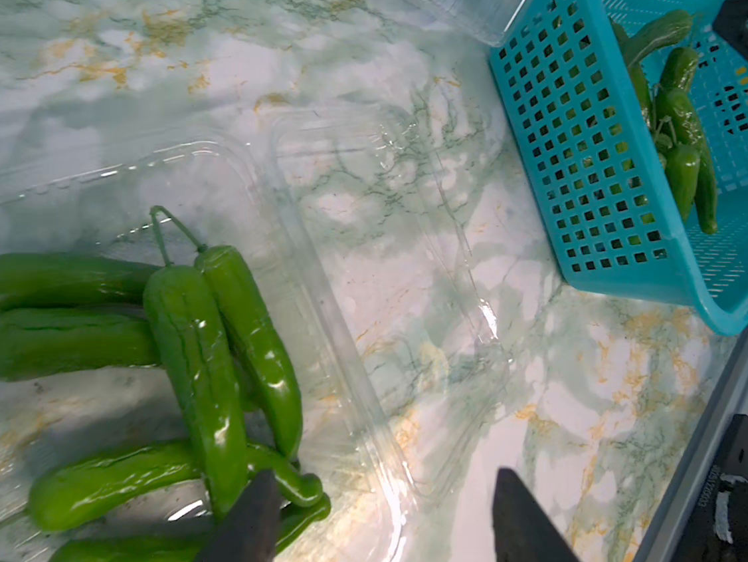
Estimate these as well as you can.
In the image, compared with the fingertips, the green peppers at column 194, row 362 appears higher.
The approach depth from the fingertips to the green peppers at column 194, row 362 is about 64 mm.
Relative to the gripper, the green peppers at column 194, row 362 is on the left.
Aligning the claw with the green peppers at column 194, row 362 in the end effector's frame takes 67 mm to the left and 23 mm down.
